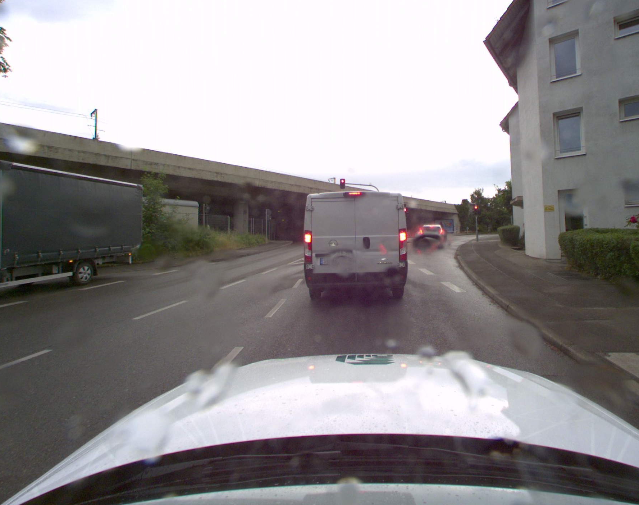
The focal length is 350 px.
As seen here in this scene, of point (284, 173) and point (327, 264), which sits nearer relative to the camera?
point (327, 264)

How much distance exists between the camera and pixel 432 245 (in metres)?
24.5

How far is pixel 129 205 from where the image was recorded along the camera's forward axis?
42.4 feet

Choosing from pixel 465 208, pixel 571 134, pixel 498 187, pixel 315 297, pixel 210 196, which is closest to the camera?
pixel 315 297

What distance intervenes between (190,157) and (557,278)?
3004cm

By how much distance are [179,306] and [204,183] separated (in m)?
29.0

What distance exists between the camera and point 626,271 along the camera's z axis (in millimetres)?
6508

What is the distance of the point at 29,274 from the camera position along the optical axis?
33.9ft

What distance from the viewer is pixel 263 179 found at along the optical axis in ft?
118

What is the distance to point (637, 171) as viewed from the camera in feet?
31.4

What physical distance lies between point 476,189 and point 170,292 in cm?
7834

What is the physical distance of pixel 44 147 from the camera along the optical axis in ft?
80.3

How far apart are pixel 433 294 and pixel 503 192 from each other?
28592mm

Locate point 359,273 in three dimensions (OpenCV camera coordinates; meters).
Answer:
(0.81, 0.40, 6.77)

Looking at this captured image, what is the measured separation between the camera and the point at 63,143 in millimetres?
25104

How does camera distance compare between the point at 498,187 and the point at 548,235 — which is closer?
the point at 548,235

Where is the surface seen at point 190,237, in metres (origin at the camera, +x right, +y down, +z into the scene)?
(-6.99, -0.91, 20.31)

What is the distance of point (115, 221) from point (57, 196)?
2330mm

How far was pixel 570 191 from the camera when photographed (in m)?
11.0

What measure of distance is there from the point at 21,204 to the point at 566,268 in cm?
1422

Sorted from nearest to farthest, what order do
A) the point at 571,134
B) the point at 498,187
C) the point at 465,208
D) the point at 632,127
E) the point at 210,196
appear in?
the point at 632,127 < the point at 571,134 < the point at 498,187 < the point at 210,196 < the point at 465,208

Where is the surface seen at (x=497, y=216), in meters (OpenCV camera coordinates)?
(40.07, -7.90, 73.81)
